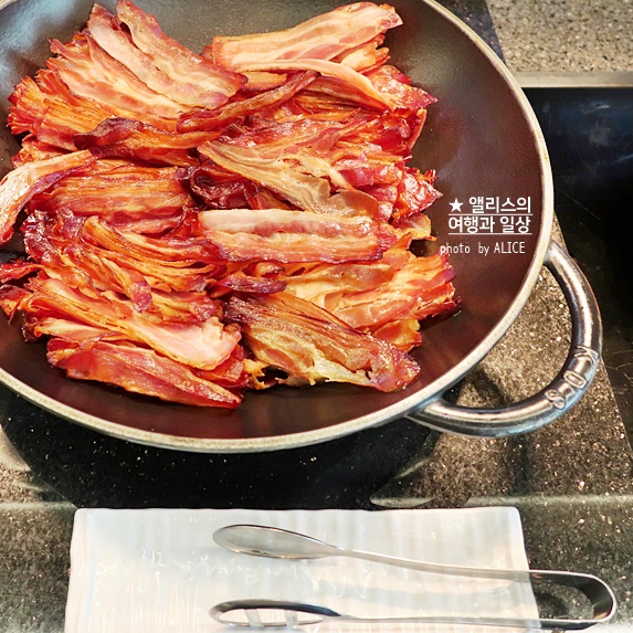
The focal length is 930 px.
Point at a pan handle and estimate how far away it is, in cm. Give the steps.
Location: (557, 388)
Endpoints: (479, 434), (594, 299)
Span in pixels = √((594 - 479)² + (434 - 299)²) = 177 px
Actual span ≈ 9.1 cm
Distance = focal length × actual span / span in pixels = 930 × 9.1 / 177 = 47.8 cm
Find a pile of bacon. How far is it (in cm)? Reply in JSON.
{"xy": [219, 210], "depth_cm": 55.9}
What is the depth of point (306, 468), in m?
0.546
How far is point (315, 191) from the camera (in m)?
0.562
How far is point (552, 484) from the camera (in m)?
0.545
